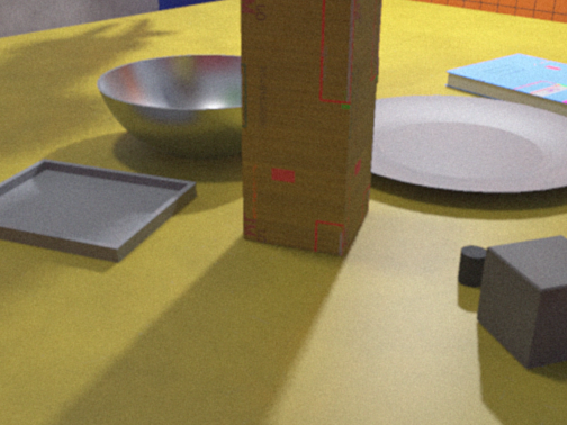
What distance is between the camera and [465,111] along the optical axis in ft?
2.466

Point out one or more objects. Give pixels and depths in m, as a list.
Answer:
- plate (482, 144): 0.683 m
- bowl (179, 91): 0.737 m
- book (552, 89): 0.801 m
- cap (471, 265): 0.458 m

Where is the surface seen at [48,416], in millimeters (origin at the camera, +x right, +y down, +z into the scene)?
(-110, 96, 353)

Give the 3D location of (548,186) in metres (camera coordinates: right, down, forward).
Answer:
(0.199, -0.020, 0.571)

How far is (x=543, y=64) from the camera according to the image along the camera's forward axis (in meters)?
0.896

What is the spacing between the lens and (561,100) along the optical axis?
2.509 ft

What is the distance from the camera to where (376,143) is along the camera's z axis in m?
0.681

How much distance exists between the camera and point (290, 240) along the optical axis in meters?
0.505

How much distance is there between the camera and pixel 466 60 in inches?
38.64

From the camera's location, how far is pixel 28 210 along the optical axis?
0.549 m

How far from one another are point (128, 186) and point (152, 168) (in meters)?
0.047

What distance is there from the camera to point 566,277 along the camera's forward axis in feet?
1.249

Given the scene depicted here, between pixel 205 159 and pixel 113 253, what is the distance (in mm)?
187

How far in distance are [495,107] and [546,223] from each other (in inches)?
9.37
